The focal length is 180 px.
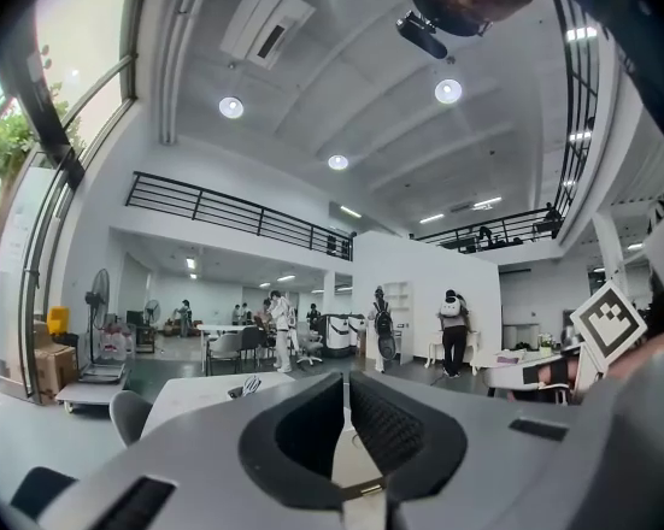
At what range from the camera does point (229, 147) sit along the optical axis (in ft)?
12.693

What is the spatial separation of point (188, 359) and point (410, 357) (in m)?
4.889

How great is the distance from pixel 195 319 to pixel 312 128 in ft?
24.143

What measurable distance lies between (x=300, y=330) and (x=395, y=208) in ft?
21.627

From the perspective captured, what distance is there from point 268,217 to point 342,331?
3.328 m

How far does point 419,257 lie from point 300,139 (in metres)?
4.671

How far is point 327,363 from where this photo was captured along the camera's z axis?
342.1cm

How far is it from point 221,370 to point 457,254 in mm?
4983

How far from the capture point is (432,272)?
11.706 ft

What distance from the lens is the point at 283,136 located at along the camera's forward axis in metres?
4.662

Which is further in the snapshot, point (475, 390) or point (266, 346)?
point (266, 346)

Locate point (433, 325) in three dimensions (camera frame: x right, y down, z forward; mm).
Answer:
(2104, 1248, 3314)

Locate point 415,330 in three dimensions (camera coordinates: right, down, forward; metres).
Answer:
(1.831, 1.436, 3.593)

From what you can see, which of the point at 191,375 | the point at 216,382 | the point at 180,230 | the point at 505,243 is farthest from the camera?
the point at 505,243

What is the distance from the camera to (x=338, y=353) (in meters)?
3.808

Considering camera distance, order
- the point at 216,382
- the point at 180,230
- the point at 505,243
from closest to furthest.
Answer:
the point at 216,382, the point at 180,230, the point at 505,243

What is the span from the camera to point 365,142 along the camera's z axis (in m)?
4.814

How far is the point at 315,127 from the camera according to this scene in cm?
439.5

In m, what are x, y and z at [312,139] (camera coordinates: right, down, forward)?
(-0.586, -3.699, 4.783)

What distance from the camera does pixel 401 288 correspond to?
397.7 cm

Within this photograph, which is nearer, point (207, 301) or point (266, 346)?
point (266, 346)

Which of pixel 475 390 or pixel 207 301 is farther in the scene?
pixel 207 301

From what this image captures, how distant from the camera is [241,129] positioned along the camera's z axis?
158.78 inches
